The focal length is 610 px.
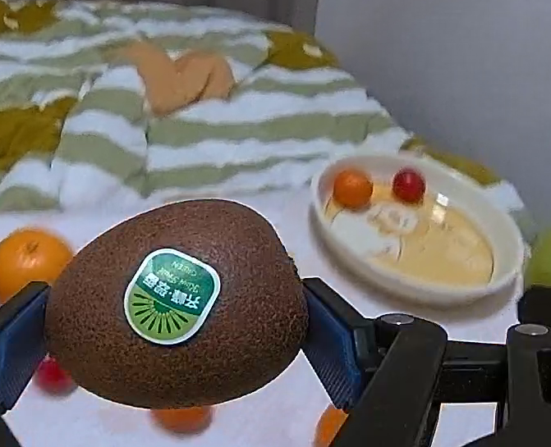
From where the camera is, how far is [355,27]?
4.803ft

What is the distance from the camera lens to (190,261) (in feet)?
0.425

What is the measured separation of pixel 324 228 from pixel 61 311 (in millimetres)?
366

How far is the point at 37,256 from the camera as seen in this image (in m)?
0.365

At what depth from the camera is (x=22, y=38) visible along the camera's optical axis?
3.622ft

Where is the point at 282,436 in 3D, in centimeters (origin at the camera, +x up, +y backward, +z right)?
(-12.9, -35.7, 0.7)

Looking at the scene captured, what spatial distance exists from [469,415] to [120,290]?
345mm

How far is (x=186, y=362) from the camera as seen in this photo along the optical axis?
12.6cm

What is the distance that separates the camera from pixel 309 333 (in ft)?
0.459

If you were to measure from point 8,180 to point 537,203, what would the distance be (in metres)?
0.890

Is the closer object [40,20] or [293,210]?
[293,210]

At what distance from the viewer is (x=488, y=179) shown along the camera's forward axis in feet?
2.782

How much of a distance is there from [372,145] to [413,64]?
373 millimetres

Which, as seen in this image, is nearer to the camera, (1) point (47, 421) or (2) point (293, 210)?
(1) point (47, 421)

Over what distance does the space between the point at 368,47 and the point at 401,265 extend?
1.039 metres

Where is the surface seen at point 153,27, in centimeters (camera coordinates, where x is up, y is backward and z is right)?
(43.0, -128.3, -26.2)

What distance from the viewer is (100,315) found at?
0.126 meters

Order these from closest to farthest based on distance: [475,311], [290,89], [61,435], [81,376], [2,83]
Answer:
[81,376], [61,435], [475,311], [2,83], [290,89]

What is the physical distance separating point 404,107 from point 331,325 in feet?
4.239

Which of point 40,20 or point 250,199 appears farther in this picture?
point 40,20

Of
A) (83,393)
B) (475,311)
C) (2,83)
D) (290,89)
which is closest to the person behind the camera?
(83,393)

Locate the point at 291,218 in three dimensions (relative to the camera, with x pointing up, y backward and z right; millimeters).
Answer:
(4, -537, 14)

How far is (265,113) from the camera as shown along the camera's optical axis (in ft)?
3.522
